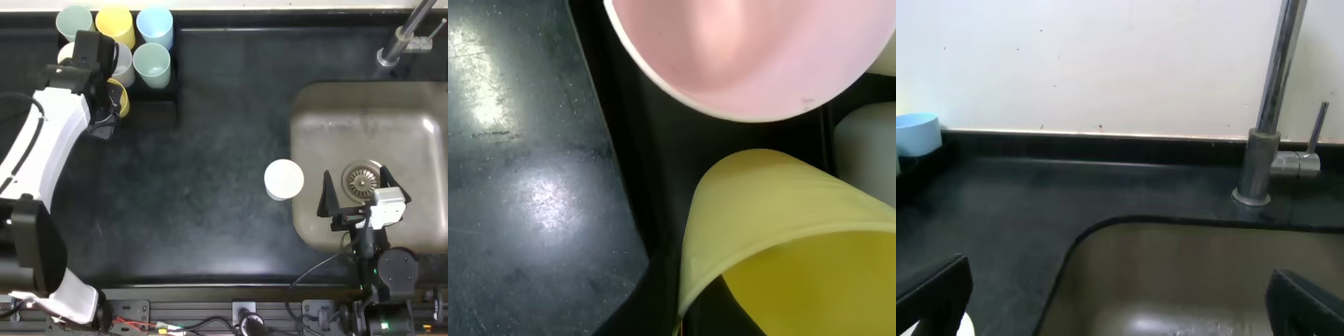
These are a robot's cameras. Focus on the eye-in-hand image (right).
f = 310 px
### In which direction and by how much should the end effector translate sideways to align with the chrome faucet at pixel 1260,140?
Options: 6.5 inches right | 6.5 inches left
6.5 inches right

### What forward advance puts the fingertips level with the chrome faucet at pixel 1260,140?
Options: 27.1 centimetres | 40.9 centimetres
27.1 centimetres

